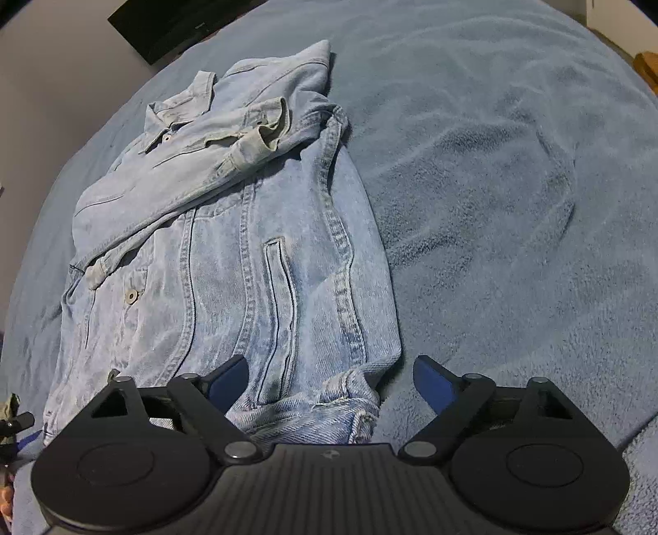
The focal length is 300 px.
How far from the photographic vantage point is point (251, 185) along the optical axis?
12.24 inches

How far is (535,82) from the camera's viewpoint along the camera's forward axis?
231 millimetres

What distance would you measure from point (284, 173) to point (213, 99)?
0.316 m

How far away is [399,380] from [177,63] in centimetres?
104.2

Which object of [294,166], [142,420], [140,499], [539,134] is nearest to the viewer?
[140,499]

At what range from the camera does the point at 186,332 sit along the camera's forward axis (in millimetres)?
269

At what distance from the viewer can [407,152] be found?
251mm

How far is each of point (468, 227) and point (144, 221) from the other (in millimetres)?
368

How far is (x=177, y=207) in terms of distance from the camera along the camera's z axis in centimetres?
32.9

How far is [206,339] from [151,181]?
0.272 metres

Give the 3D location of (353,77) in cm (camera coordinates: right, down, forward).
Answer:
(2.8, -26.6, 32.9)

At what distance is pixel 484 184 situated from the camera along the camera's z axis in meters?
0.217

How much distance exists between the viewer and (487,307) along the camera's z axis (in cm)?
18.5

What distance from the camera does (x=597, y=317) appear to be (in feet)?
0.479

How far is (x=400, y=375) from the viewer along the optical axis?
0.189 meters

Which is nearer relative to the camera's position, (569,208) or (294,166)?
(569,208)

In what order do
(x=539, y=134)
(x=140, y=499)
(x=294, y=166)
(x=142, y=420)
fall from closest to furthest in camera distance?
(x=140, y=499) → (x=142, y=420) → (x=539, y=134) → (x=294, y=166)

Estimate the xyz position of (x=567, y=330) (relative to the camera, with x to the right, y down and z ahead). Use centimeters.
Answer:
(14.9, 2.7, 15.4)

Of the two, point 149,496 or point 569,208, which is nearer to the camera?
point 149,496

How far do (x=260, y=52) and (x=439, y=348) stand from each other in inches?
24.52

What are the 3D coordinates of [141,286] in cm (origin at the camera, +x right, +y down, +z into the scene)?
(-21.6, 0.0, 30.6)

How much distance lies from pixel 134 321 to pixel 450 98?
410 mm

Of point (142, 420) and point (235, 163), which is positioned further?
point (235, 163)
